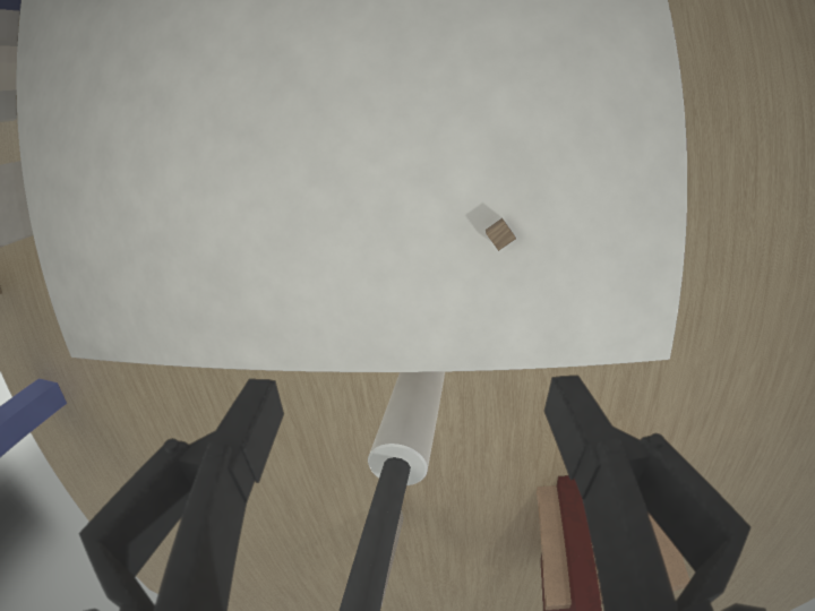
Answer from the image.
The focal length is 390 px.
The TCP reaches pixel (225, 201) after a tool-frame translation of 240 millimetres to the left, 4 millimetres up and 363 millimetres forward.
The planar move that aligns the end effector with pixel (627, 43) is 233 millimetres to the right and 203 millimetres up.
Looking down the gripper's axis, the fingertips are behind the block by 281 millimetres.
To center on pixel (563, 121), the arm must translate right.
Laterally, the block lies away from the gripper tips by 92 millimetres to the right.
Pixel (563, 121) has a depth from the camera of 352 millimetres.
